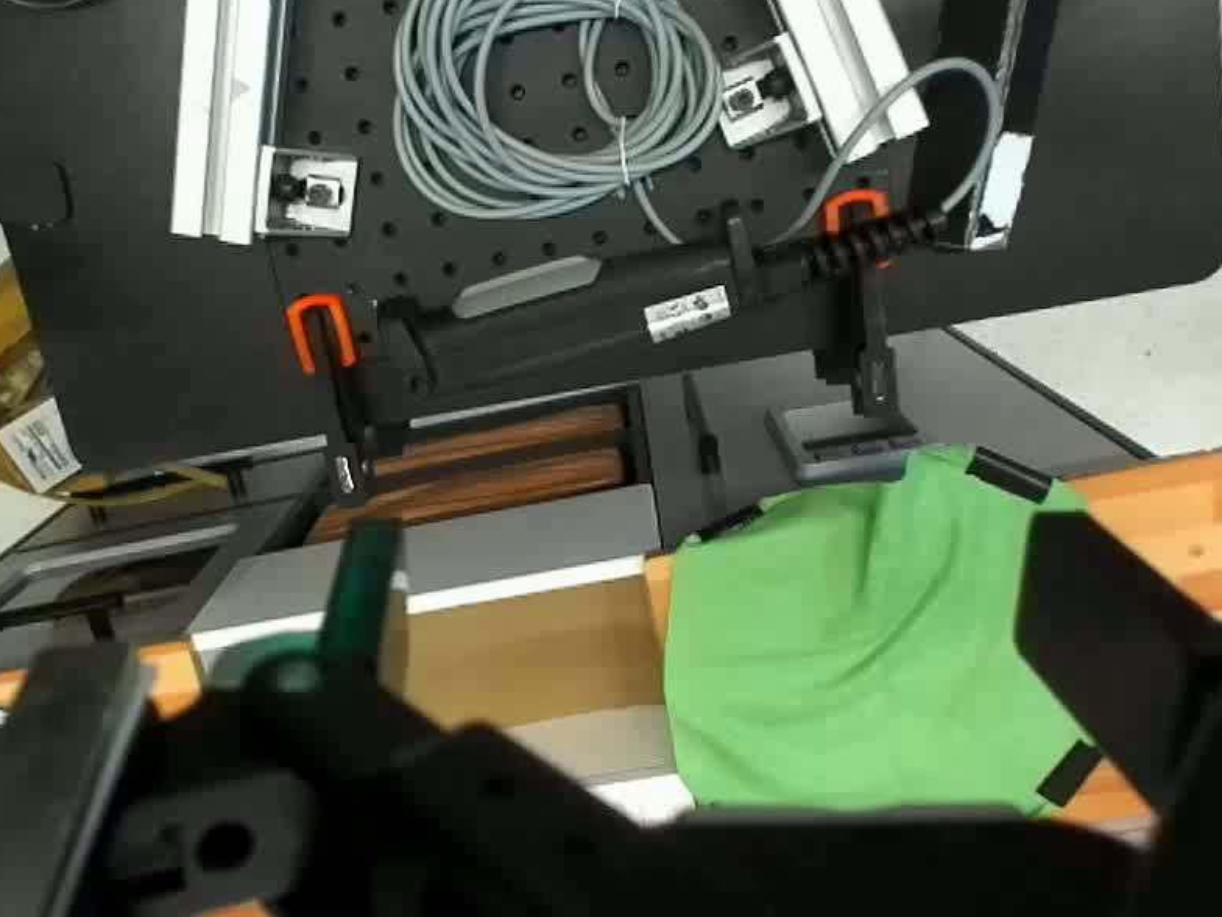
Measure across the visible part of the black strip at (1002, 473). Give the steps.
True span ≈ 5.2 cm
Edges: (971, 458), (1047, 494)
Span in the image = √((1047 - 971)² + (494 - 458)²) = 84 px
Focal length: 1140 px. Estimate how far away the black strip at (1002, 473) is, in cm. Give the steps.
Distance from the camera = focal length × true span / span in the image = 1140 × 5.2 / 84 = 70.6 cm
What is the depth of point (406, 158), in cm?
68.1
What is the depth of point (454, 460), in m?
1.228
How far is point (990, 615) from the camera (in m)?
0.770
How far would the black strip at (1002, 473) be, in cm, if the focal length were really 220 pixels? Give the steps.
Distance from the camera = focal length × true span / span in the image = 220 × 5.2 / 84 = 13.6 cm
